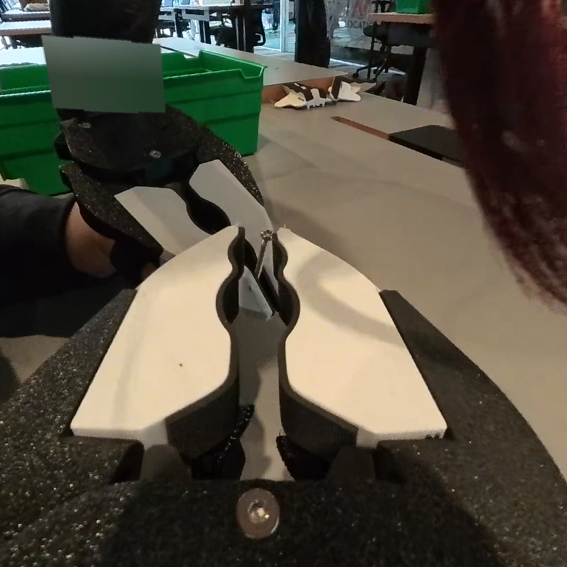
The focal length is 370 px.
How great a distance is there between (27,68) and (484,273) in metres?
0.57

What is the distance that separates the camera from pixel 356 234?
1.051 ft

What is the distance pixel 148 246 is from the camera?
157mm

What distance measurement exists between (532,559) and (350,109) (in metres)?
0.70

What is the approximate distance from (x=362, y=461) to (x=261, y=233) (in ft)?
0.43

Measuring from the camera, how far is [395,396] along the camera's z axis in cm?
7.1

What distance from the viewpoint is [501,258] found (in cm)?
29.7

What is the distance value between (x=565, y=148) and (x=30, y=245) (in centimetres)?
26.5

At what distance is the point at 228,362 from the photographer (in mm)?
75

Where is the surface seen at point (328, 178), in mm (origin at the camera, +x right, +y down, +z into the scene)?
(49, -121, 413)

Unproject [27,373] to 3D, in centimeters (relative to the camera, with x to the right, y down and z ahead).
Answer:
(-14.5, 5.0, 20.1)

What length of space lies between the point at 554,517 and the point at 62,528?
0.219ft

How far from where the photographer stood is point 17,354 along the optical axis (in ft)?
0.69

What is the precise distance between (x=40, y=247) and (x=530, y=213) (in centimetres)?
25.5

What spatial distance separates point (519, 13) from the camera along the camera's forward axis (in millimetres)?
57

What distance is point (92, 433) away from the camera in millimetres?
62

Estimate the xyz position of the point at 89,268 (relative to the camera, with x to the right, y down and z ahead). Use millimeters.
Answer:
(-128, -11, 232)

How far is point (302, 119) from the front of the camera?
595mm
